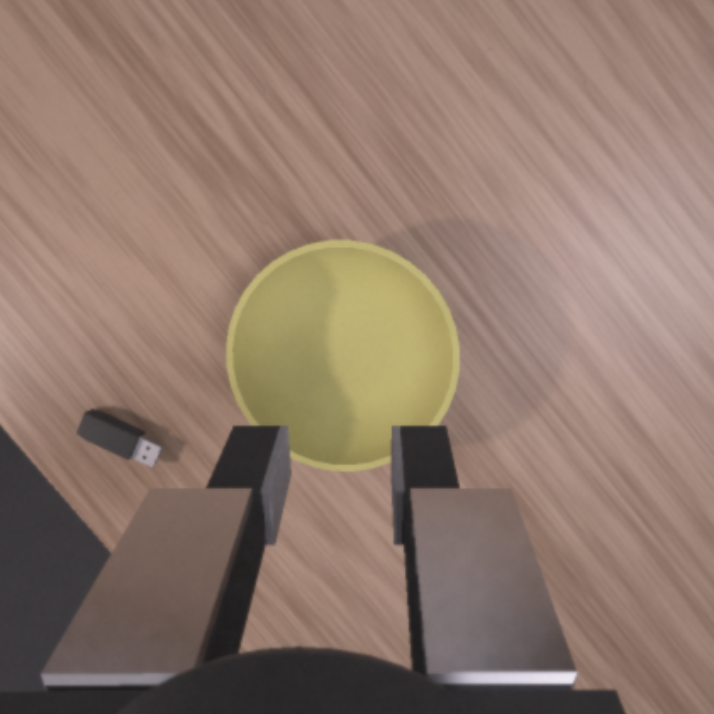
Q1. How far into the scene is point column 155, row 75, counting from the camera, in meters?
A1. ~0.245 meters

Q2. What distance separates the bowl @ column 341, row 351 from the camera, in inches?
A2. ~10.2 inches

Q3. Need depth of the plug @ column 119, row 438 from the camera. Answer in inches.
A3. ~10.8 inches

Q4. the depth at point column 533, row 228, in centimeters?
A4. ~24.1 centimeters

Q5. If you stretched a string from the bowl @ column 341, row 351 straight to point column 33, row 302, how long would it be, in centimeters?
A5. ~15.9 centimeters

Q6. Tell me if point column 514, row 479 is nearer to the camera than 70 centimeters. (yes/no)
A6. yes

